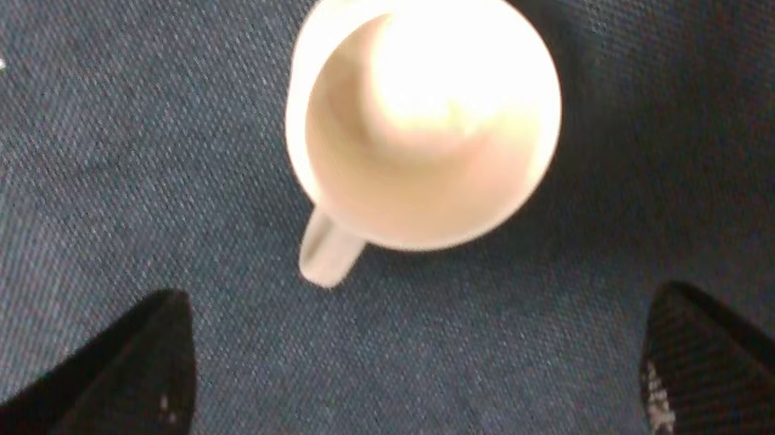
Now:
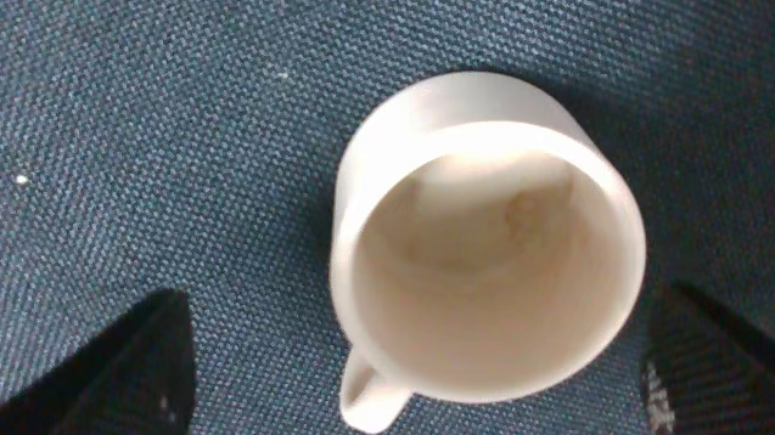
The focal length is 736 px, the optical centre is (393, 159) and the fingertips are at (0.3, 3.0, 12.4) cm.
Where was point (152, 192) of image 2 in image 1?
[122, 77]
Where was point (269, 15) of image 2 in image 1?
out of view
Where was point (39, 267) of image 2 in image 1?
[17, 151]
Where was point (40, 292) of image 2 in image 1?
[18, 175]
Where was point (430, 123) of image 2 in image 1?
out of view
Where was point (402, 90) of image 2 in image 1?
out of view
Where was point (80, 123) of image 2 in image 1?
[54, 9]
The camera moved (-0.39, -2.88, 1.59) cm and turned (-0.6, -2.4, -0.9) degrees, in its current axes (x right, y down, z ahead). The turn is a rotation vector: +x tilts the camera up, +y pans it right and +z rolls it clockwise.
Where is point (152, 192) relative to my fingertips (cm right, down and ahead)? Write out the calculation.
Same point in image 1: (122, 77)
Lens distortion: small
With the camera's turn undone = (122, 77) rotated by (0.6, 2.4, 0.9) degrees = (158, 66)
Shift in y = 66 - 192 = -126 px
Pixels from centre = 66 - 159 = -93 px
Depth = (focal length * move down - pixels from centre * move ahead) / shift = (736 * (-2.88) - (-93) * 1.59) / (-126) = (-2119.68 - (-147.87)) / (-126) = -1971.81 / (-126) = 15.6 cm
Right of the camera = (x - centre x) * depth / focal length = (152 - 393) * 15.6 / 736 = -5.1 cm
Down from the camera = (y - centre y) * depth / focal length = (192 - 159) * 15.6 / 736 = 0.7 cm
From the fingertips = (right, down, depth) - fingertips = (-5.1, 0.7, 15.6) - (0.3, 3.0, 12.4) = (-5.4, -2.3, 3.2) cm
Is that point where the fingertips would close? no
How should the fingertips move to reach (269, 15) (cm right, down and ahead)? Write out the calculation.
Same point in image 1: out of view, so can't triangulate
Depth: about 14.6 cm
Right of the camera = (x - centre x) * depth / focal length = (269 - 393) * 14.6 / 736 = -2.5 cm
Down from the camera = (y - centre y) * depth / focal length = (15 - 159) * 14.6 / 736 = -2.9 cm
From the fingertips = (right, down, depth) - fingertips = (-2.5, -2.9, 14.6) - (0.3, 3.0, 12.4) = (-2.8, -5.9, 2.2) cm
Is that point where the fingertips would close? no
